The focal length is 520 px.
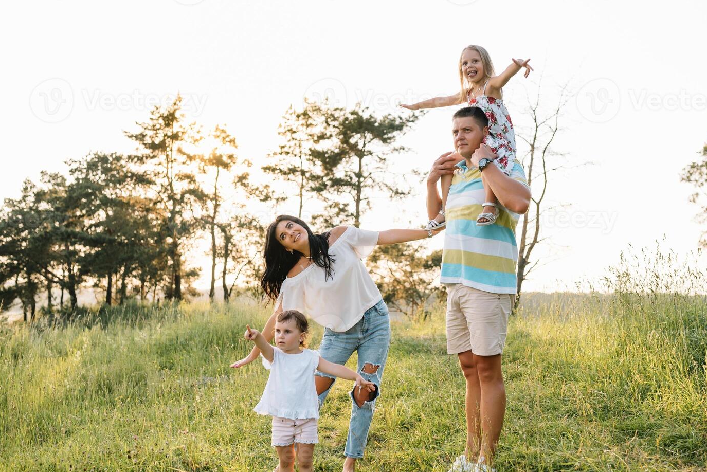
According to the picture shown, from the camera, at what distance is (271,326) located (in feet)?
11.3

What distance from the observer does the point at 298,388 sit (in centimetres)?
307

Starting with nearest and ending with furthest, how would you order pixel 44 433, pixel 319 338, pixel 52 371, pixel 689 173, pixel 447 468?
pixel 447 468 < pixel 44 433 < pixel 52 371 < pixel 319 338 < pixel 689 173

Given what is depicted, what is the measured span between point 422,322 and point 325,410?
5081 millimetres

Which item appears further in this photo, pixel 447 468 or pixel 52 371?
pixel 52 371

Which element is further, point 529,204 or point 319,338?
point 319,338

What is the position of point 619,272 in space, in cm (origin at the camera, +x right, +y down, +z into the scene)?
(289, 40, 557)

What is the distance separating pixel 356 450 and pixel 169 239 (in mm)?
23664

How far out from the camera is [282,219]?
353 centimetres

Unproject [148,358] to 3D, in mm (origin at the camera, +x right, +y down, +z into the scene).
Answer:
(-3038, 1816, 7689)

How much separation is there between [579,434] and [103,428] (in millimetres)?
4043

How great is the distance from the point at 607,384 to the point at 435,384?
5.64 feet

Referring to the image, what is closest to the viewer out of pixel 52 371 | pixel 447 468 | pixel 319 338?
pixel 447 468

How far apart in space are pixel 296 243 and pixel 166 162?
25.7 metres

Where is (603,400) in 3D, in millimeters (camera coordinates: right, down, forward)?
(2022, 1326, 4147)

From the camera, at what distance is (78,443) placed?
426 centimetres

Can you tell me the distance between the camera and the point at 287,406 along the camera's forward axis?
3053 mm

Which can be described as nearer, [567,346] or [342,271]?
[342,271]

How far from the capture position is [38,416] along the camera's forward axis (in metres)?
5.42

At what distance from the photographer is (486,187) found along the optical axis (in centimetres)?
280

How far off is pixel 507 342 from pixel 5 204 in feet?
95.9

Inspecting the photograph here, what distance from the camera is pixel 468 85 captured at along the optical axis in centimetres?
372

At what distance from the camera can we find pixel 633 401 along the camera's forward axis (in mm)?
4004
